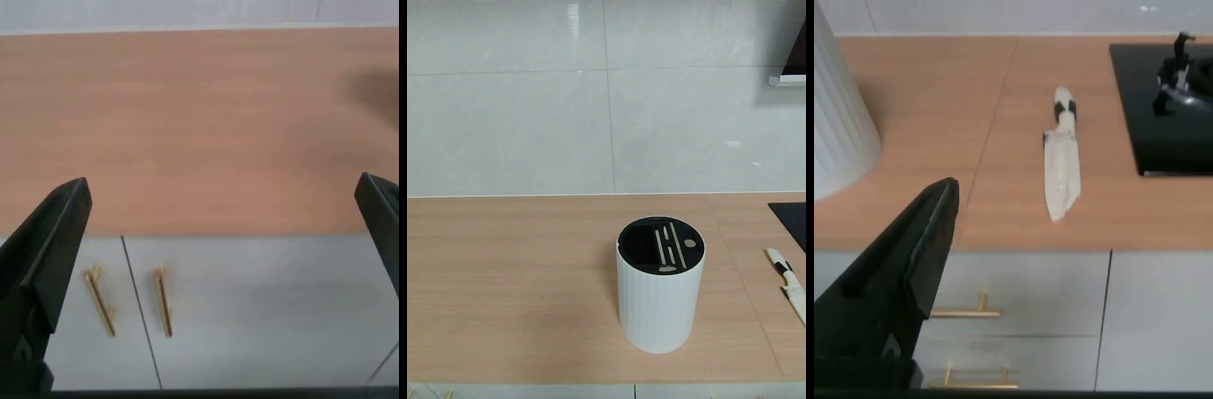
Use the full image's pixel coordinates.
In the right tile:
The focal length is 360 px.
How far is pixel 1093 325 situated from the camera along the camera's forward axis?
1.717 ft

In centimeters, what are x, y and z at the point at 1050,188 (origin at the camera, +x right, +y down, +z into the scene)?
(4.1, -1.2, 38.8)

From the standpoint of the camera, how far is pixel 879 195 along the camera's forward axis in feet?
1.389

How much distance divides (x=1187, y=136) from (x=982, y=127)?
27.4cm

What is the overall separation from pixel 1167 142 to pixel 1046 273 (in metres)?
0.225

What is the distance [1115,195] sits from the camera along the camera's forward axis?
1.264 feet

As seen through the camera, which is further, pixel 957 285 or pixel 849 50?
pixel 849 50

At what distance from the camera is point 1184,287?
0.421 meters

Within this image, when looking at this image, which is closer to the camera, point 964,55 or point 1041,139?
point 1041,139

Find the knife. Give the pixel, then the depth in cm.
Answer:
(1062, 166), 40.6 cm

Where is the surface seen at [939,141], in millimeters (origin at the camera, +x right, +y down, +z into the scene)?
(-92, -76, 487)

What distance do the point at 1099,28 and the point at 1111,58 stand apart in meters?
0.164

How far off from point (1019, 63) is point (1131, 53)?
0.204 m

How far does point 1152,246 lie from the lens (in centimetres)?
34.6

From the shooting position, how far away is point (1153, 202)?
0.373 m

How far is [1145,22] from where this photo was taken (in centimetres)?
72.5

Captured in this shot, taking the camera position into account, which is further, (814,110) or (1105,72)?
(1105,72)

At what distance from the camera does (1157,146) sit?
1.430 feet
